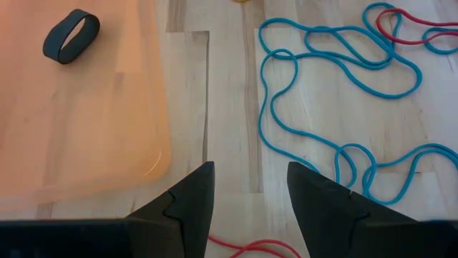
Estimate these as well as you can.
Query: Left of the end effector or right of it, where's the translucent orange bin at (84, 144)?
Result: left
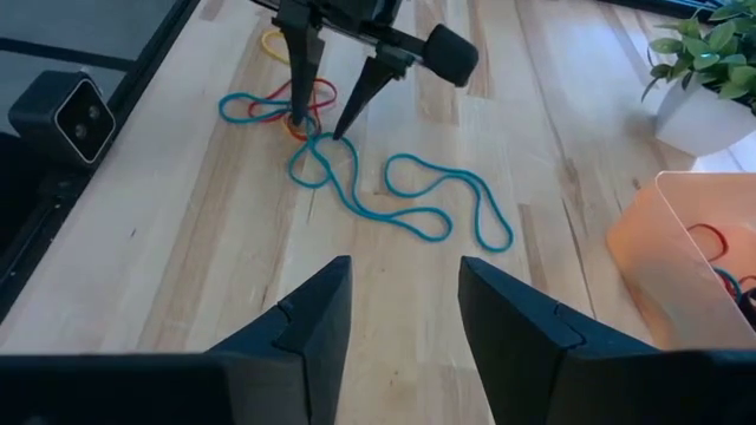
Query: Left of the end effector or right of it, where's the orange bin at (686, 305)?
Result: right
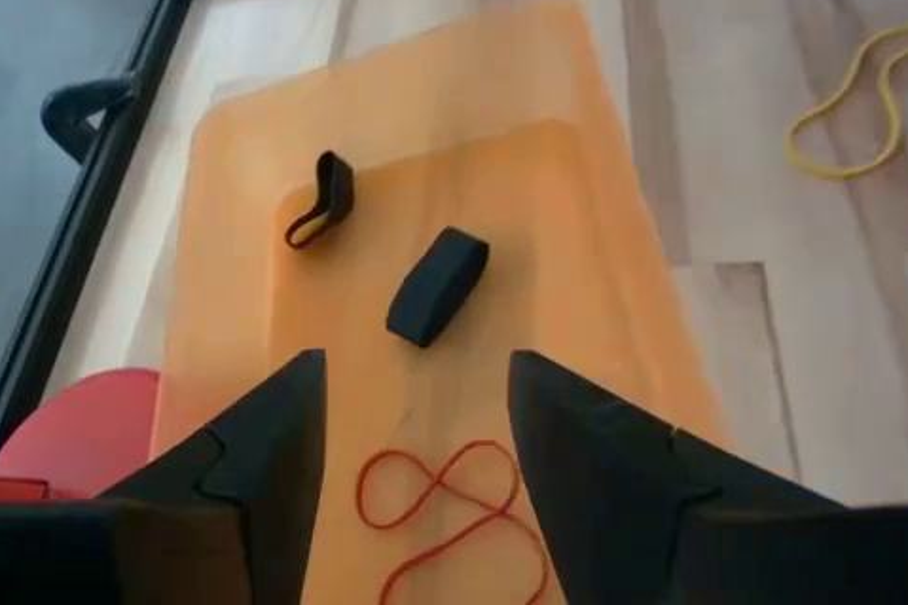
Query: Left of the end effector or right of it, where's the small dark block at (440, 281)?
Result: right
